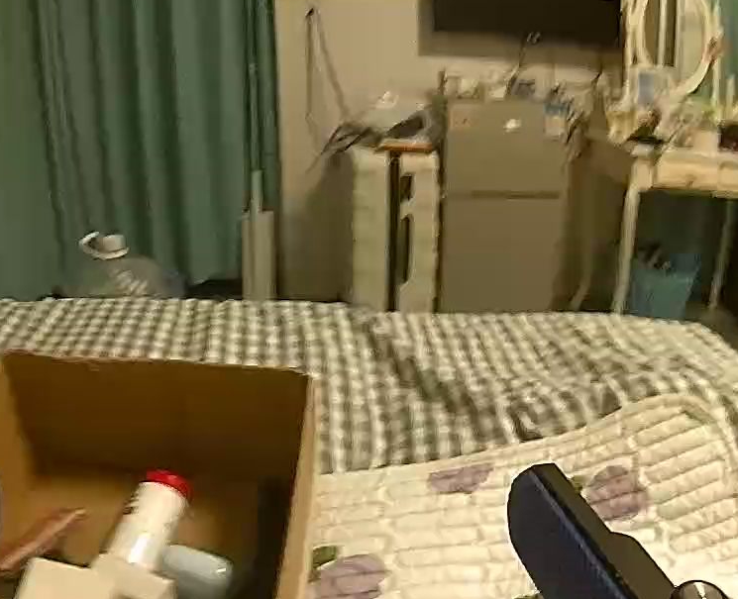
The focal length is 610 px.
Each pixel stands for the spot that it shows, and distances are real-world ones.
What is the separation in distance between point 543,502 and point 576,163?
215.9 cm

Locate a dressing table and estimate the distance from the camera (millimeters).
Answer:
[704, 175], 1773 millimeters

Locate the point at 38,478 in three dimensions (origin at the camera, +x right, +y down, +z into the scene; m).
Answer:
(-0.239, 0.136, 0.390)

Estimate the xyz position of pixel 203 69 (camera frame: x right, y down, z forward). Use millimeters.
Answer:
(-577, -836, 2047)

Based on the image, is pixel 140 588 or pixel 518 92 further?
pixel 518 92

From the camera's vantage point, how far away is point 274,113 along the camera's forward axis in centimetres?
209.2

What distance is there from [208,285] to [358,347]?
74.37 inches

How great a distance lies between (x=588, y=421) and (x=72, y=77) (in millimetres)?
2188

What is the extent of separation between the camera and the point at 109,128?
2076 mm

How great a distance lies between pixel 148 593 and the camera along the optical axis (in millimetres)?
295

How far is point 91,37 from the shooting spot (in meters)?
1.940

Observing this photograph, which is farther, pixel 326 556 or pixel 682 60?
pixel 682 60

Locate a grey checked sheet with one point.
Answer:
(457,363)

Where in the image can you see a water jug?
(125, 269)

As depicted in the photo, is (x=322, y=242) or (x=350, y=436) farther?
(x=322, y=242)

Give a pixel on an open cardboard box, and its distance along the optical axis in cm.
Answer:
[150,403], 37.8 cm

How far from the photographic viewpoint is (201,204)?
7.279ft

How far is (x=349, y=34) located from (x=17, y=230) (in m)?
1.347

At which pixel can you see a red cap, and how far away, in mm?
(170, 481), 374 mm

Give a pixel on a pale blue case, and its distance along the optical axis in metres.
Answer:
(199, 571), 0.307 metres

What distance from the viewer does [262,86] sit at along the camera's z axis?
2070 millimetres

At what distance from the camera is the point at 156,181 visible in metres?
2.168

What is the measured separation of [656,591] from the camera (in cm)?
7.2
